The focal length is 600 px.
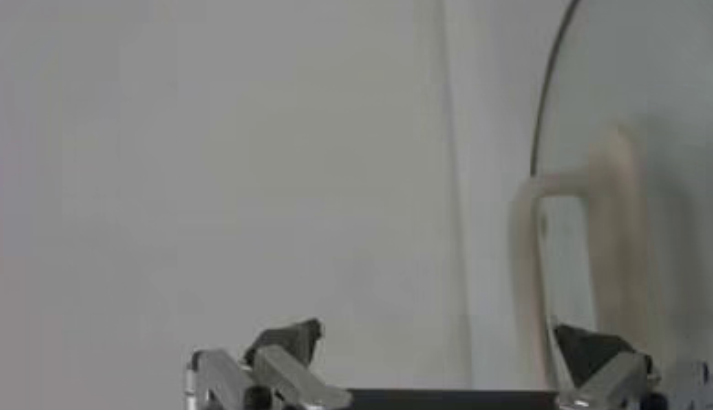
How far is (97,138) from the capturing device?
1.702 feet

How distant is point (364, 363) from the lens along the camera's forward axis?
21.46 inches

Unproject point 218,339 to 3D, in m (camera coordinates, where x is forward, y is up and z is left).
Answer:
(0.535, -0.115, 0.117)

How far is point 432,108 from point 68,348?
370mm

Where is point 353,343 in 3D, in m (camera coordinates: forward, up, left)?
(0.544, -0.122, 0.001)

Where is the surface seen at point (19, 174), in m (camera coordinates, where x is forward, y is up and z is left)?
(0.516, 0.025, 0.273)

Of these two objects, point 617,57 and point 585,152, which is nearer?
point 617,57

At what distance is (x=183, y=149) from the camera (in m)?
0.52

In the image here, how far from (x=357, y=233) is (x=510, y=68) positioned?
21.8 centimetres

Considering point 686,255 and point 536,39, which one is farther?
point 536,39

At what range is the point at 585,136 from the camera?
29.4 cm

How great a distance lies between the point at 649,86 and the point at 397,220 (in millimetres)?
322

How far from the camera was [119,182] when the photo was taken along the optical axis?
0.52 m

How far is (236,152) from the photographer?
528mm

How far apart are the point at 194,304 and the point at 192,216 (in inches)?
2.95

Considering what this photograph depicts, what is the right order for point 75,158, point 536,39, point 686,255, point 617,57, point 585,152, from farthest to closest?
point 75,158, point 536,39, point 585,152, point 617,57, point 686,255

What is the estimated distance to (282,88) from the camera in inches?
20.81

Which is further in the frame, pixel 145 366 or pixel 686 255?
pixel 145 366

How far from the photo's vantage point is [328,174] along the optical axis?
1.758ft

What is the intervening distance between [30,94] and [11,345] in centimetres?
20.5

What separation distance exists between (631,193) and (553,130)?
0.09 metres

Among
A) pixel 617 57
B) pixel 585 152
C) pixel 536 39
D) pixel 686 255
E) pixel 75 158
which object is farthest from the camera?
pixel 75 158

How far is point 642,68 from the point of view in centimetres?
24.1
